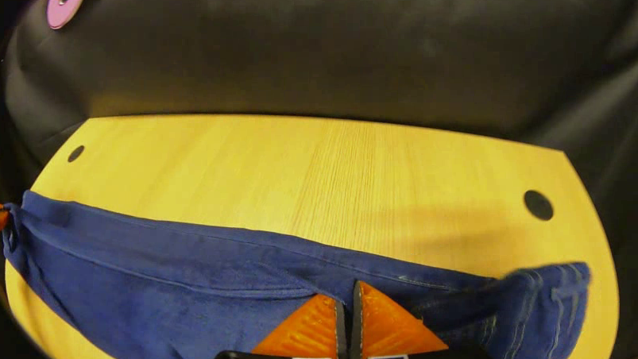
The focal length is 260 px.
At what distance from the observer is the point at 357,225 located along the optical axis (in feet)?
0.75

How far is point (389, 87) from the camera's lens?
1.151 feet

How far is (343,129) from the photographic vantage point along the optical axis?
1.129 feet

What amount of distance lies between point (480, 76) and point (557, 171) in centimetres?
21.0

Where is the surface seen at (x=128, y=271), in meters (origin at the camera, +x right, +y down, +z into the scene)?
(-0.178, 0.089, 0.177)

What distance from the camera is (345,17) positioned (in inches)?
10.60

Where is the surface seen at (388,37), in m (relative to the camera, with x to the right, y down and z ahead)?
(0.085, -0.210, 0.285)

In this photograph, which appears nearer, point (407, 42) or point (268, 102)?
point (407, 42)

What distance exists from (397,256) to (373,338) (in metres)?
0.13

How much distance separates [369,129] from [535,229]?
0.853ft

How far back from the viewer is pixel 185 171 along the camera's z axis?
0.29 m

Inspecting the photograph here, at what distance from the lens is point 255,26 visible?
29.0 cm

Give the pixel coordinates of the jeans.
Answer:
[172, 283]

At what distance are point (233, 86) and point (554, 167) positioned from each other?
0.53 metres

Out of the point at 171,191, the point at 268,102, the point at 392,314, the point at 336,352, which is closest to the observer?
the point at 336,352

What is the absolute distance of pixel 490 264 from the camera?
0.626ft

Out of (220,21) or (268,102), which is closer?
(220,21)

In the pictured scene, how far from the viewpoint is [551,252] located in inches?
7.52
